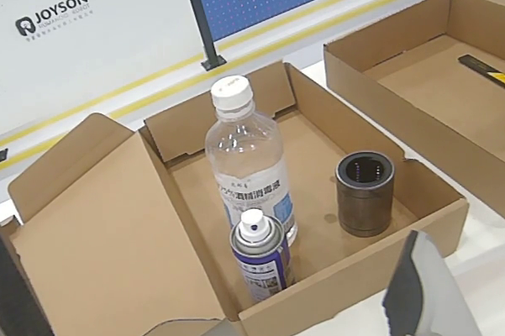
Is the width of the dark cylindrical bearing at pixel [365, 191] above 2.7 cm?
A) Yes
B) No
A

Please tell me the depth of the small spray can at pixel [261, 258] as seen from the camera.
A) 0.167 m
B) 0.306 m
B

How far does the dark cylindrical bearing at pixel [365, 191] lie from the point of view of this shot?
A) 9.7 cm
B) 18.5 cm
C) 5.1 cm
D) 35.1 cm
D

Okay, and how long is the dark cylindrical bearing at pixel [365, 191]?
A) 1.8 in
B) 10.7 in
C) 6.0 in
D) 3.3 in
D

